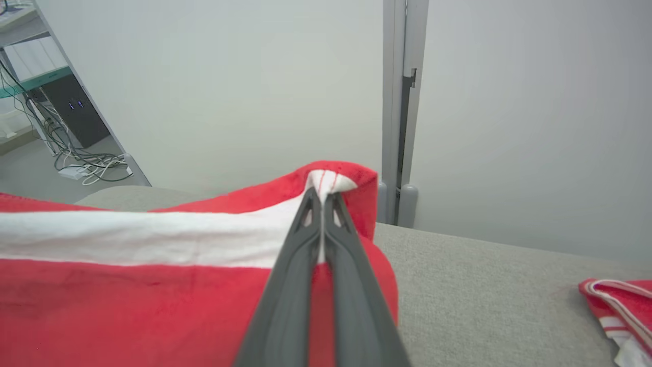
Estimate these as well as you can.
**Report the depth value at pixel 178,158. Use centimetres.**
about 85.6 centimetres

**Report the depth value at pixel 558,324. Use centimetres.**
about 21.7 centimetres

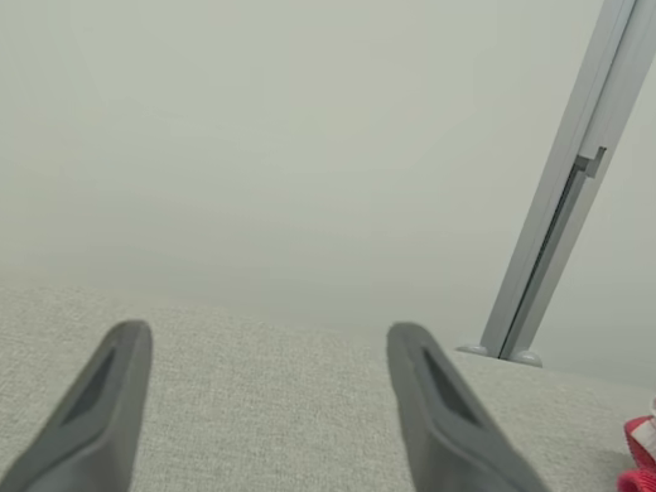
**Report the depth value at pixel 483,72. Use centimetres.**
about 69.7 centimetres

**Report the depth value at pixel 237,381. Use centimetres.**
about 37.1 centimetres

